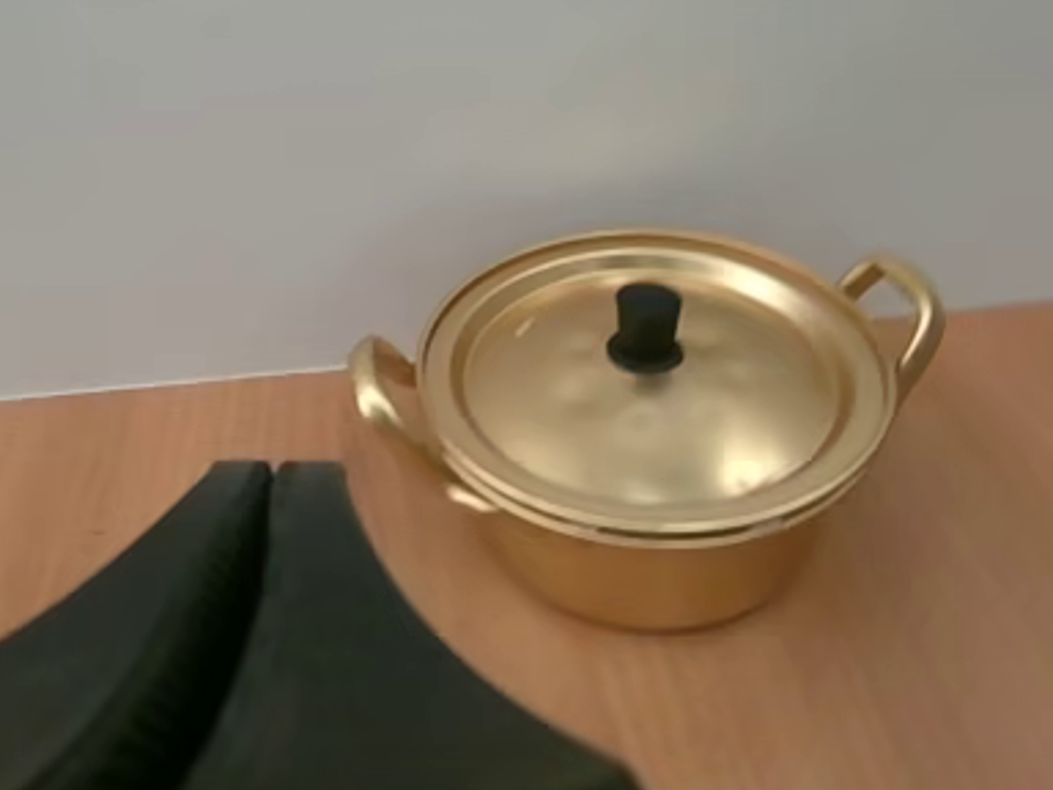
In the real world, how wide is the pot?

17 cm

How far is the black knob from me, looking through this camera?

38 cm

